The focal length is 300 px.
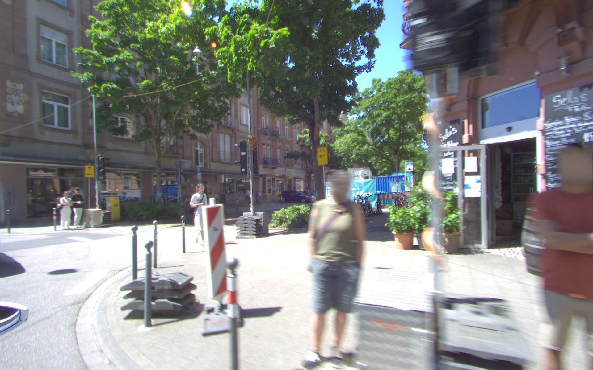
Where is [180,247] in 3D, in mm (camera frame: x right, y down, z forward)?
(-3422, 1596, 8882)

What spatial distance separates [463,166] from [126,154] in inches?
846

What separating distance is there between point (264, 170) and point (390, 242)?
101ft

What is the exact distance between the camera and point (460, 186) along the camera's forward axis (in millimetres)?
6373

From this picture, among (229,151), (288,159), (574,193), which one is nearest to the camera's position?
(574,193)

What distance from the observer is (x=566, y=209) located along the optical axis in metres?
1.82

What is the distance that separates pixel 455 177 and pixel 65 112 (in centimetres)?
2116

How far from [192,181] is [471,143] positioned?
23.7 metres

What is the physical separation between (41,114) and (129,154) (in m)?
5.40

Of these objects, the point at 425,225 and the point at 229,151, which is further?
the point at 229,151

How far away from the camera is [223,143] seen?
3037cm

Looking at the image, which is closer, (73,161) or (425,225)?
(425,225)

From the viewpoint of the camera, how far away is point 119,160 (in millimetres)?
20755

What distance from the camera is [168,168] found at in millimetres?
22727

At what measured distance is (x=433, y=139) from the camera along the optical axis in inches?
687

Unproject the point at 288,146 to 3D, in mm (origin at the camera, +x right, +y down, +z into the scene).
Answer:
(-1140, -5996, 42842)

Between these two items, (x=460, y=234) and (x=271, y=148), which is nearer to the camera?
(x=460, y=234)

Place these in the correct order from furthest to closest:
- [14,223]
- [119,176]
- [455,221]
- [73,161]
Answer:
[119,176] > [73,161] > [14,223] > [455,221]

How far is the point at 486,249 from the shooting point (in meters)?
6.22

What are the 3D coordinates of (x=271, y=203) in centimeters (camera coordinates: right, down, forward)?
(-278, 139, 3319)

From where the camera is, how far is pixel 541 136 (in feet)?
16.0

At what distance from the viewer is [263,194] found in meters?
36.0

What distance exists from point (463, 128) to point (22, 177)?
2032cm
